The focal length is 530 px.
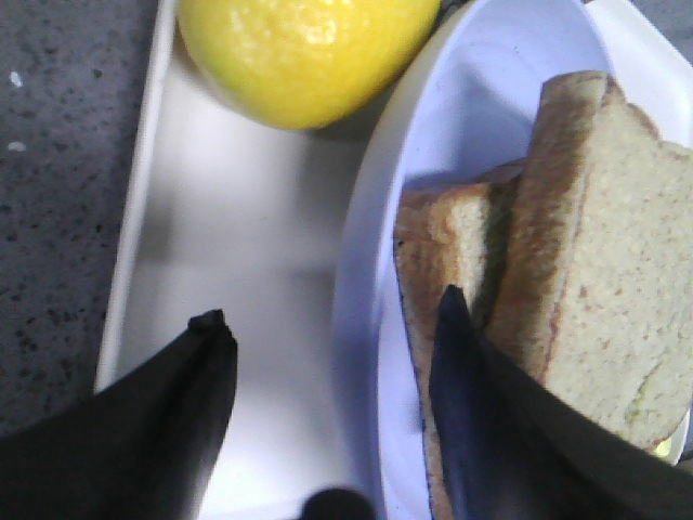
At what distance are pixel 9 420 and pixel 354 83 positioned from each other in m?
0.117

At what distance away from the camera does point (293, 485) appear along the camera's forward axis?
174 millimetres

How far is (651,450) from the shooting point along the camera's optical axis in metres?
0.207

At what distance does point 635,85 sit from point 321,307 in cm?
28.1

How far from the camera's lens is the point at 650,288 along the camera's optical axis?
0.191 meters

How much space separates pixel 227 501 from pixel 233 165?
100 mm

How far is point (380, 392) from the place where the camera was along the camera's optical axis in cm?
17.3

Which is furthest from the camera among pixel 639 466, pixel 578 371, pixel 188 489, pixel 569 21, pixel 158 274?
pixel 569 21

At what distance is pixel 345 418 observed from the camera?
0.132 m

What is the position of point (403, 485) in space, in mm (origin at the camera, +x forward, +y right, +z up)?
(179, 19, -83)

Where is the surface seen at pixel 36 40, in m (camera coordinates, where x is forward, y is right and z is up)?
(0.129, -0.075, 0.047)

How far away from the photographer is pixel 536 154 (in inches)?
6.44

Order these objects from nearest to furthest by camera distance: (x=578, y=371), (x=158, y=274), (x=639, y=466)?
(x=639, y=466), (x=158, y=274), (x=578, y=371)

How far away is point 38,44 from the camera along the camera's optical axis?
12.9 centimetres

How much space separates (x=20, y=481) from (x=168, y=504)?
0.094 ft

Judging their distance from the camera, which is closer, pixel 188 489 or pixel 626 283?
pixel 188 489

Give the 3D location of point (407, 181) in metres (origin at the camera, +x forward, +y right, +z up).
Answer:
(0.188, 0.021, 0.019)

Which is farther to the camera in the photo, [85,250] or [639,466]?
[85,250]

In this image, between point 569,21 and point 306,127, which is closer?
point 306,127

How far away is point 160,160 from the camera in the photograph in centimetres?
14.6

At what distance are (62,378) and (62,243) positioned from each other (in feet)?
0.110

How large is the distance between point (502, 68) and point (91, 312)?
166 mm

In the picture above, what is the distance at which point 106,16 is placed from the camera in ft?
0.457
